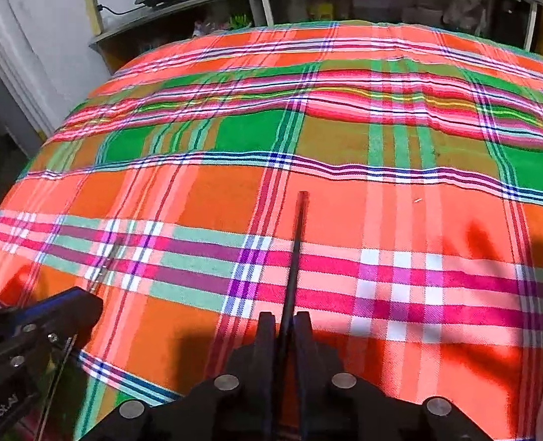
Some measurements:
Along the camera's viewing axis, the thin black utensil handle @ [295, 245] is 15 cm out.
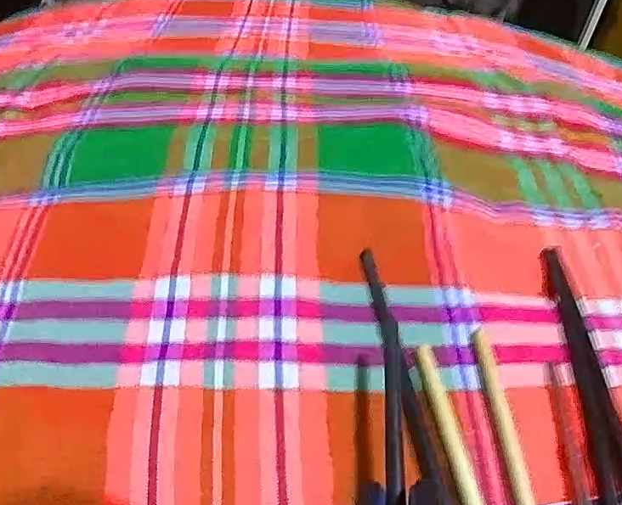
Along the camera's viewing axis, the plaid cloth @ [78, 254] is 18 cm out.
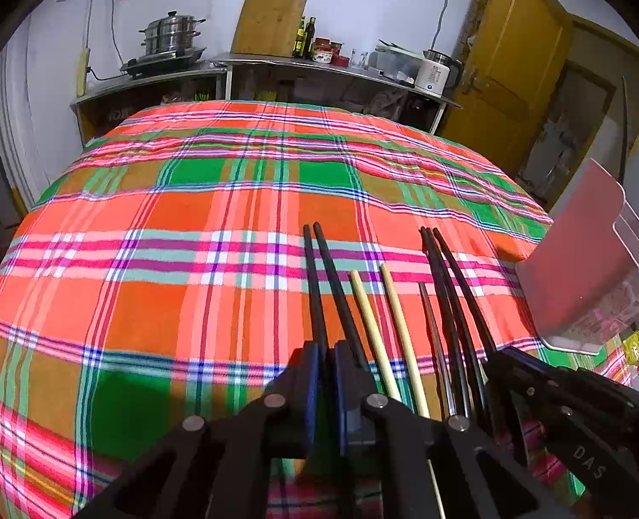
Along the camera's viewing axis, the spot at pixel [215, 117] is 32 cm out.
